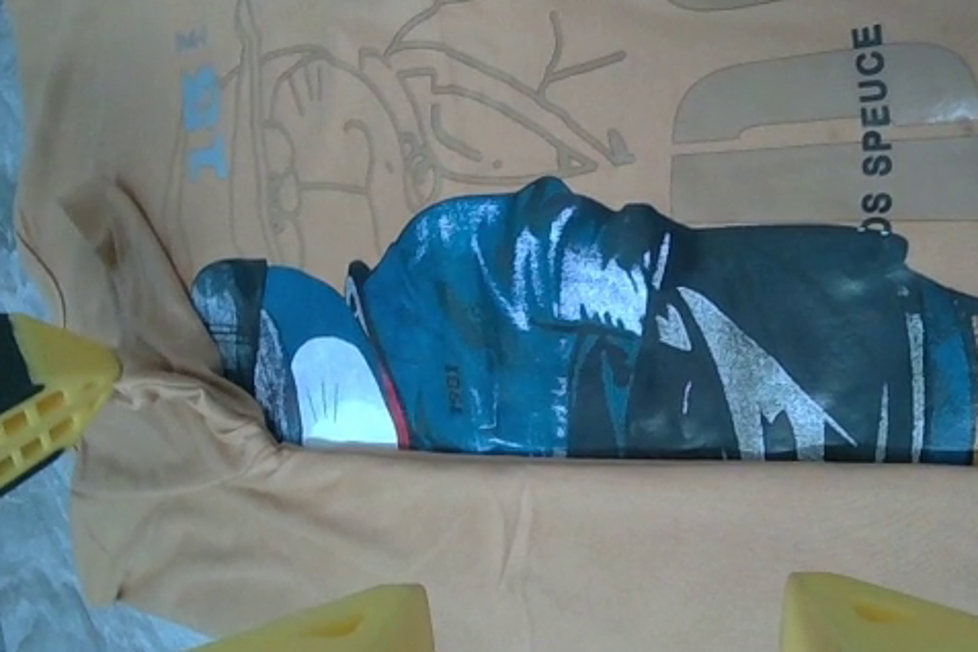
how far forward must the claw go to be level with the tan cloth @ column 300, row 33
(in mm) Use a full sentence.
The approach depth from the fingertips to the tan cloth @ column 300, row 33 is about 220 mm.
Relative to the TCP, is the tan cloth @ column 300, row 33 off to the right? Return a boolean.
false
